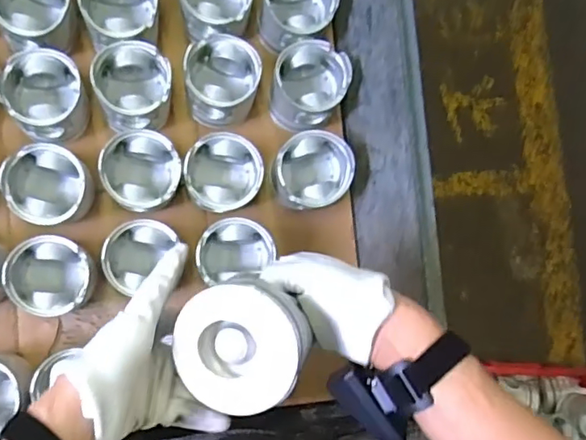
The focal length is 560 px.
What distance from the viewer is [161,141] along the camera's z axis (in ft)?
2.17

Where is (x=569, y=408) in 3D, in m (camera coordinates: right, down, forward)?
(0.569, 0.391, 1.194)

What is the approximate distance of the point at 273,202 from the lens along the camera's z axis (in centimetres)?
76.3

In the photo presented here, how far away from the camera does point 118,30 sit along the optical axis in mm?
681

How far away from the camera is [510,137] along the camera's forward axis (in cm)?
140.7

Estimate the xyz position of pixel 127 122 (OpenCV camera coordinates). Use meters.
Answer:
(-0.206, -0.121, 0.690)

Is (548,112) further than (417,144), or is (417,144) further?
(548,112)

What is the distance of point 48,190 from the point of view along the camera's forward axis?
0.67 meters

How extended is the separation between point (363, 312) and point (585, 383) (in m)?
1.03

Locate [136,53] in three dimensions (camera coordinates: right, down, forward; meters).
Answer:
(-0.191, -0.202, 0.685)

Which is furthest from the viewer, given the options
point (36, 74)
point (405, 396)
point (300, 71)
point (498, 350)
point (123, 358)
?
point (498, 350)

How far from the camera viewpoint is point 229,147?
68.6cm

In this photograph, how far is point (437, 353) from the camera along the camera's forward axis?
1.293ft

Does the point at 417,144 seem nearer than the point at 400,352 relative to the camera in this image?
No

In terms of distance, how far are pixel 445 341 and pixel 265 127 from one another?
0.44 m

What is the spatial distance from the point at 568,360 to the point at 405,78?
1.01 meters

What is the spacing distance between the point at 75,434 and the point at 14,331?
40.7 cm

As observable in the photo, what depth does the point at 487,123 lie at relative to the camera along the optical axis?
1400mm

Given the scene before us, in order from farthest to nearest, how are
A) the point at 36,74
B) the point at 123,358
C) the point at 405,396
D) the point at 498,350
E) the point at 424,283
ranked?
the point at 498,350, the point at 36,74, the point at 424,283, the point at 405,396, the point at 123,358

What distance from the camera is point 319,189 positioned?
69.9 cm

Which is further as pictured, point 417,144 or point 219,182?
point 219,182

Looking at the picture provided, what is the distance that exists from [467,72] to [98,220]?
3.373 ft

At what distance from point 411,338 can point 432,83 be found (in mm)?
1092
